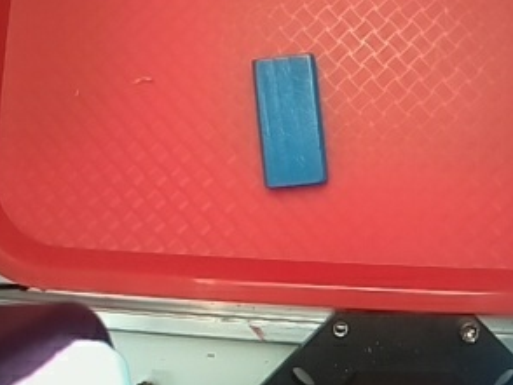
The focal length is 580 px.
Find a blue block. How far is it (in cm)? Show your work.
Pixel: (287, 89)
Edges: (284, 58), (297, 185)
Size in the image = sqrt((297 - 284)**2 + (185 - 58)**2) = 128 px
Real size ~ 6.0 cm
Distance = focal length * real size / size in the image = 580 * 6.0 / 128 = 27.2 cm
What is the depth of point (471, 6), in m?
0.29
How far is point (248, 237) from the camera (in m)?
0.28
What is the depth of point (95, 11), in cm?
29.4
